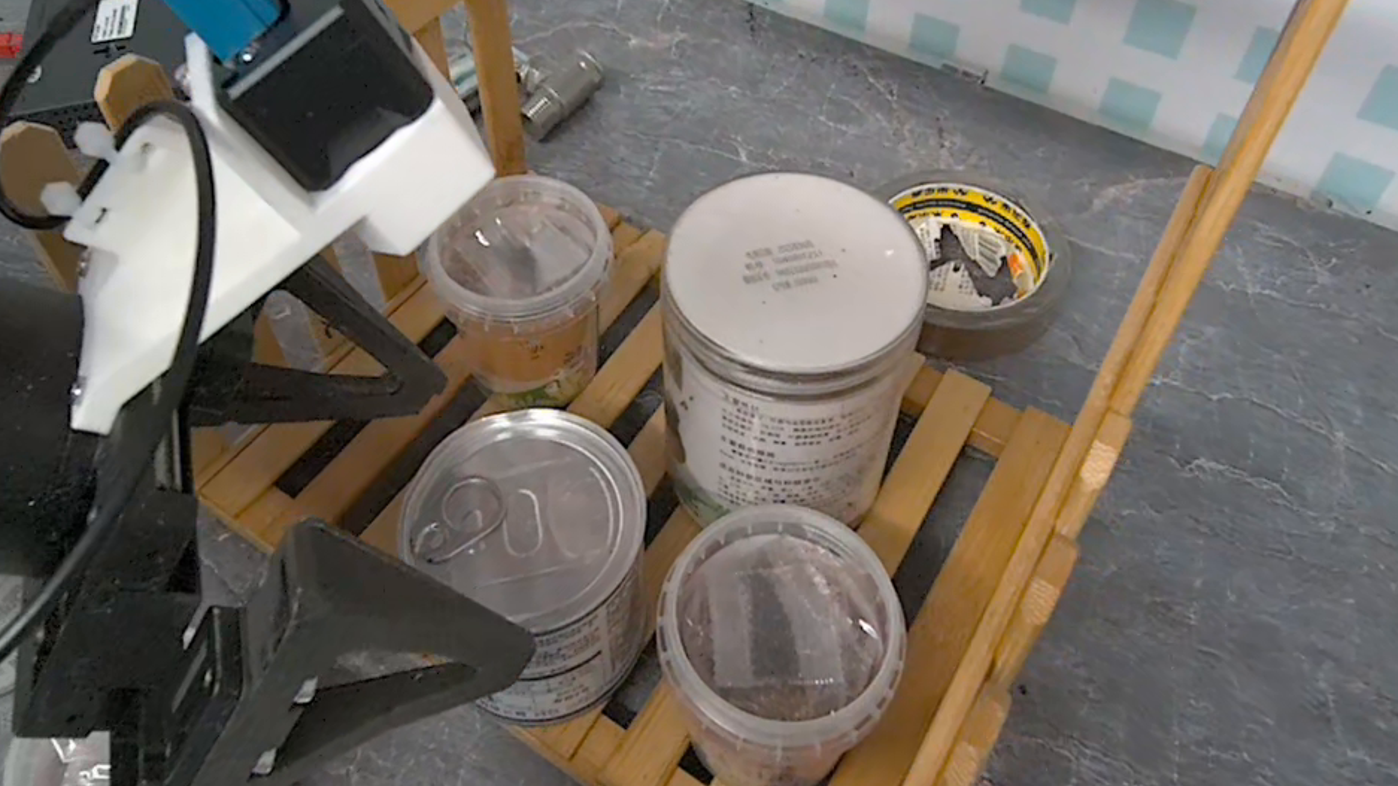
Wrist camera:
> Ignore everything else; how wide is the white-lidded jar located at 781,625 (centimeters)? Roughly is fine.
Approximately 7 centimetres.
